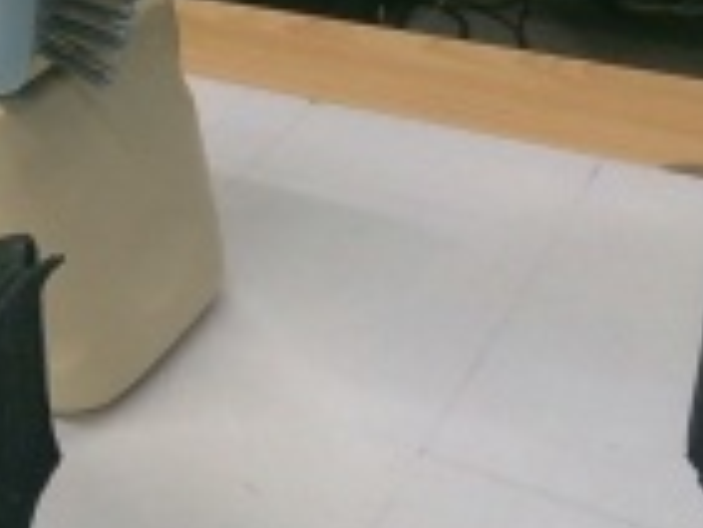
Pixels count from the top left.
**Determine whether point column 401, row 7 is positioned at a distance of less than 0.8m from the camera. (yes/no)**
no

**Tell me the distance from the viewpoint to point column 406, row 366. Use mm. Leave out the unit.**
321

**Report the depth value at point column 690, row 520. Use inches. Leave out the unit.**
10.7

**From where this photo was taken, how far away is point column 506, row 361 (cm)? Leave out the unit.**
31.9

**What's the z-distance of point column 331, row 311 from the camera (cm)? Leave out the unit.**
34.3

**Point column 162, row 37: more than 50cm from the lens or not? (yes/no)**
no

